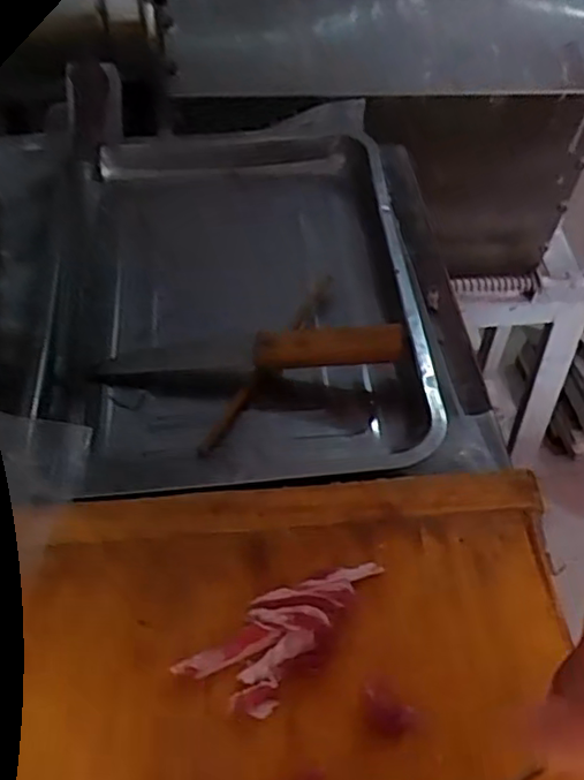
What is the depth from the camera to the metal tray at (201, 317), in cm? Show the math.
Opposite edges: (84, 349), (431, 349)
True span across the line of sight ≈ 27.9 cm
Apparent span = 431 - 84 = 347 px
Focal length ≈ 730 px
Depth = focal length * true span / apparent span = 730 * 27.9 / 347 = 58.7 cm
